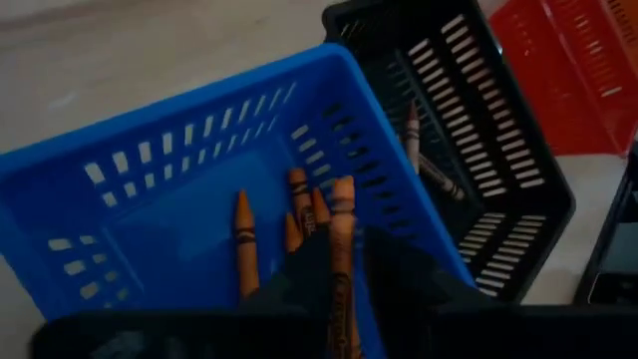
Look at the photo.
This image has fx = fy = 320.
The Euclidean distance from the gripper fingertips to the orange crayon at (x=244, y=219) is 6 cm.
